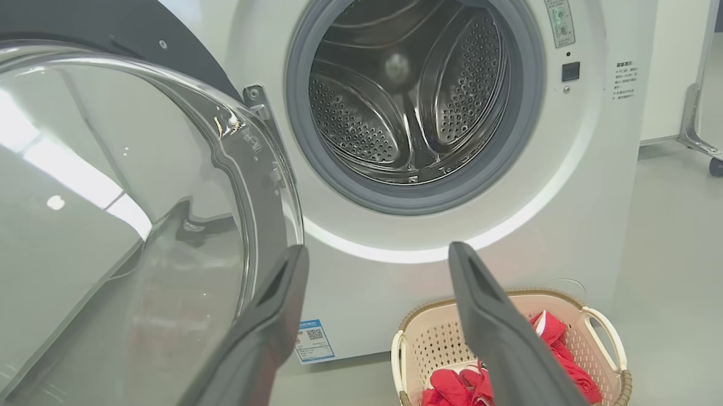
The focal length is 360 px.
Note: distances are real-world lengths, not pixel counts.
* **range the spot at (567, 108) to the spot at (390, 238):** 29.8 centimetres
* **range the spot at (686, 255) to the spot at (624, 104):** 51.4 centimetres
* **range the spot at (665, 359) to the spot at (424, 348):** 37.7 centimetres
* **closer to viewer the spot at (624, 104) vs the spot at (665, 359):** the spot at (624, 104)
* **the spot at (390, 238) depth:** 54.7 centimetres
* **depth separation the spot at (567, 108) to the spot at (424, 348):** 14.0 centimetres
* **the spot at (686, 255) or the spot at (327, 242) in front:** the spot at (327, 242)
